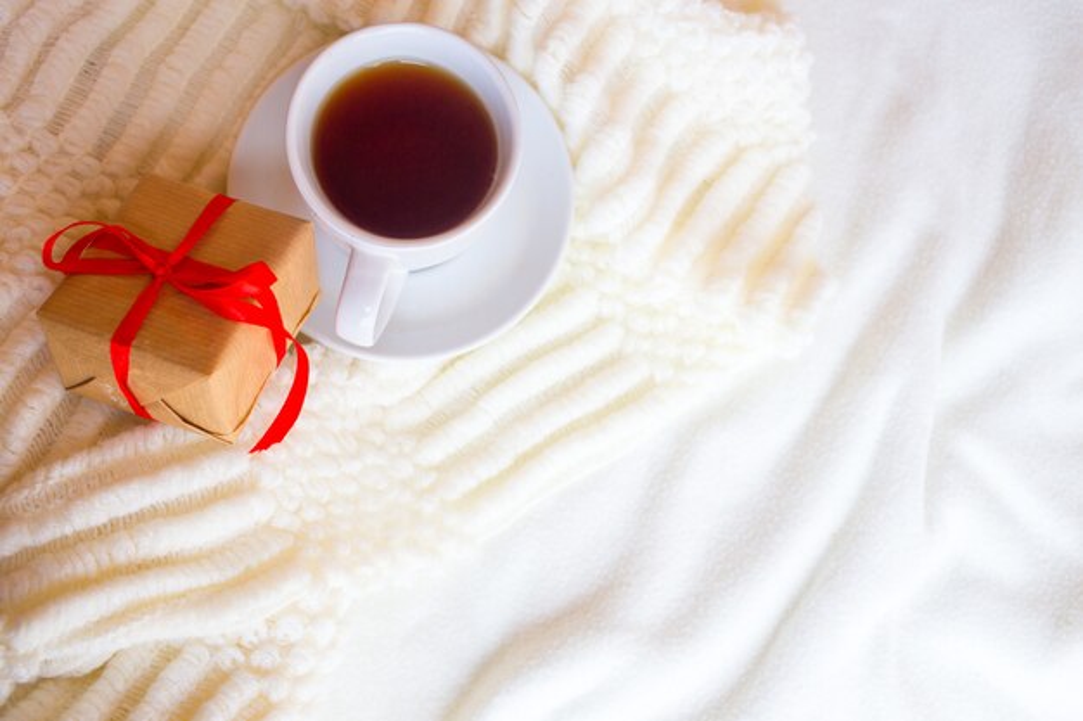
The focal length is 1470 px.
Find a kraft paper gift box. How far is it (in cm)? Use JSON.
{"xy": [180, 325], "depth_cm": 54.9}
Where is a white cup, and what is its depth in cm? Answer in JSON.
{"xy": [372, 248], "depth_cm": 57.5}
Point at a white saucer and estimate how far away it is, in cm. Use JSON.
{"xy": [447, 286], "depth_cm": 61.9}
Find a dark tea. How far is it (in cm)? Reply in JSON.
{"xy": [403, 149], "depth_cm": 61.0}
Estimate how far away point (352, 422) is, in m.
0.645
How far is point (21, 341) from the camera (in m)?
0.594
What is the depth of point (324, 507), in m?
0.633
